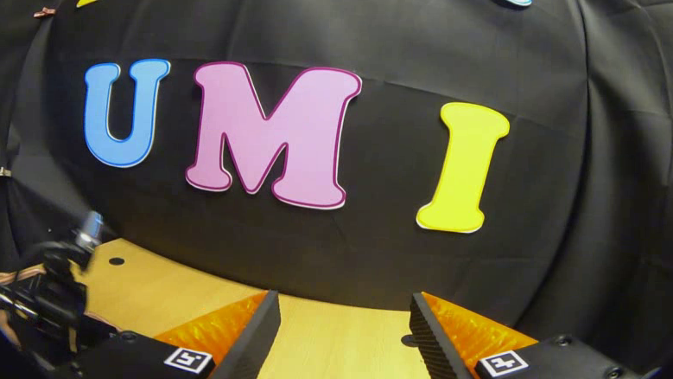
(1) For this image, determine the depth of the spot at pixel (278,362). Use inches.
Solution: 17.1 inches
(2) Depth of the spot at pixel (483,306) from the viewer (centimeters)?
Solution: 62.0 centimeters
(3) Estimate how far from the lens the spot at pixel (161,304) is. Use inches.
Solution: 20.0 inches
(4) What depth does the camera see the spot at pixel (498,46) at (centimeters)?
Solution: 46.9 centimeters
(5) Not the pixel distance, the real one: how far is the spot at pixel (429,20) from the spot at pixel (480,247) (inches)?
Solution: 23.4 inches
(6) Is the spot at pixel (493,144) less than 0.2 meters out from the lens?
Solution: No
